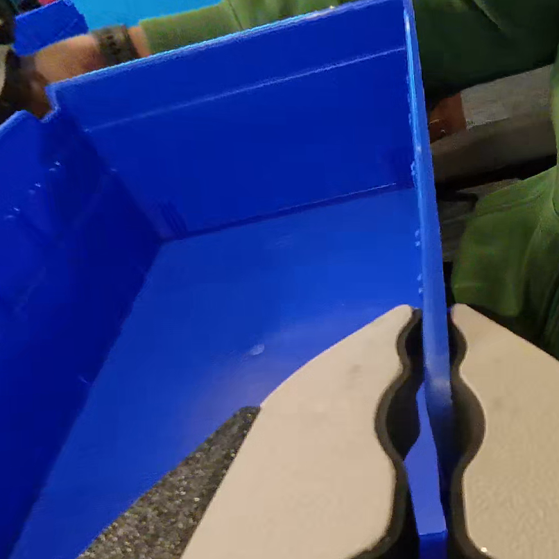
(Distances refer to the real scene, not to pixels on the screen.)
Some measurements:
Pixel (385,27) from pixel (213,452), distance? ~278 mm
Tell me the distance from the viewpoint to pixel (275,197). ~379 mm
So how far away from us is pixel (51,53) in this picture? ~429 mm
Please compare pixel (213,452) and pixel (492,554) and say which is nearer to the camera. Pixel (492,554)
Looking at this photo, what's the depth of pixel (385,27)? ~308 mm
